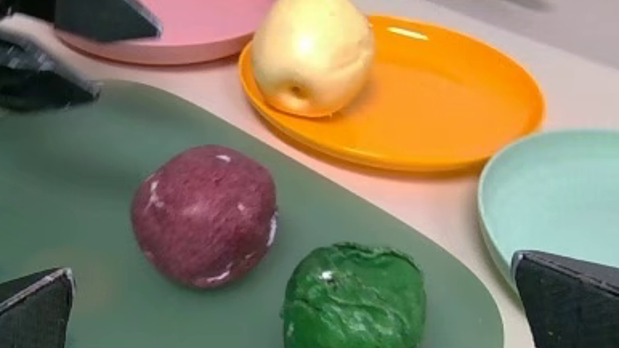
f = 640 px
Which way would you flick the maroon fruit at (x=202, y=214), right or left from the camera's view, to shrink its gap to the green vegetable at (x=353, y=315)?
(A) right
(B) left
A
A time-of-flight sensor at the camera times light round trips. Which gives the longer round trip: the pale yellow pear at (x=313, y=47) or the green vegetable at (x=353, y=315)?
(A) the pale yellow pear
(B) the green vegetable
A
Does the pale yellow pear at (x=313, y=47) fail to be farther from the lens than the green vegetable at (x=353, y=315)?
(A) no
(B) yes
A
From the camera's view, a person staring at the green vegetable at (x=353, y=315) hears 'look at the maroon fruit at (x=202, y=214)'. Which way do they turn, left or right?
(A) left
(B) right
A
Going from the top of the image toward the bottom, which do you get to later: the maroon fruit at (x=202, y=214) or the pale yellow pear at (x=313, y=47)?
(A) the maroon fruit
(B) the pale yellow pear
A
